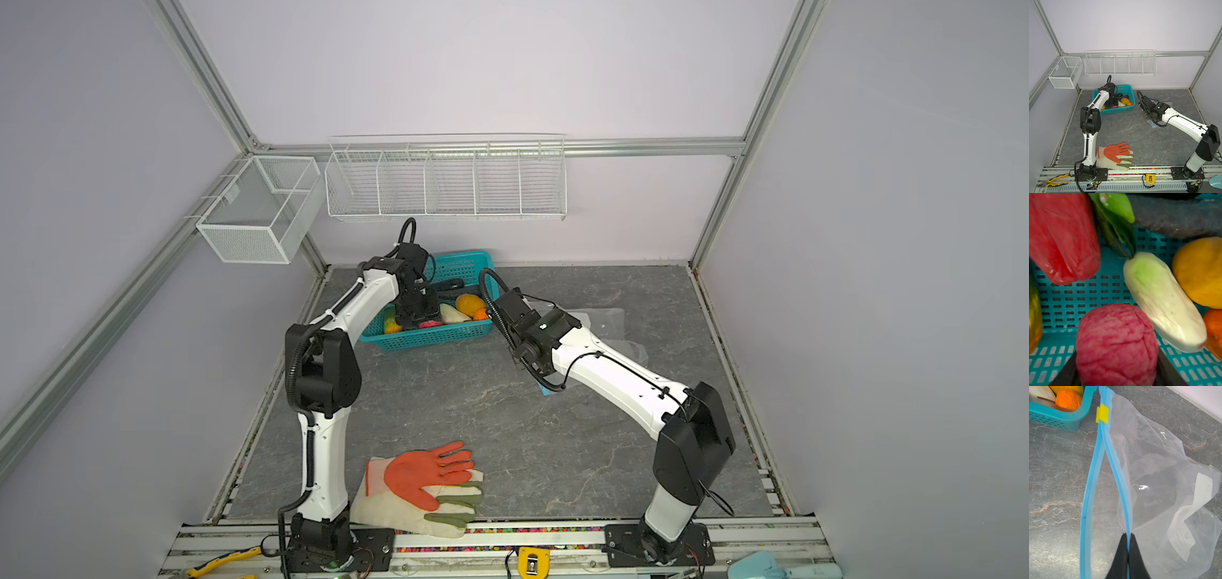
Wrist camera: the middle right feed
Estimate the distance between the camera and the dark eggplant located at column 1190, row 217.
Roughly 0.102 meters.
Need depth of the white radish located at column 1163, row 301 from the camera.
Roughly 0.109 meters.
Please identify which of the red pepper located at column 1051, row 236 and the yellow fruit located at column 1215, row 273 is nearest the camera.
The red pepper.
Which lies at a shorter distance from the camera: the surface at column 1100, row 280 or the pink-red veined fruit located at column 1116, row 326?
The pink-red veined fruit located at column 1116, row 326.
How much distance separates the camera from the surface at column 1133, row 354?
Roughly 0.066 meters.
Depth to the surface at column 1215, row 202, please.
Roughly 0.104 meters.
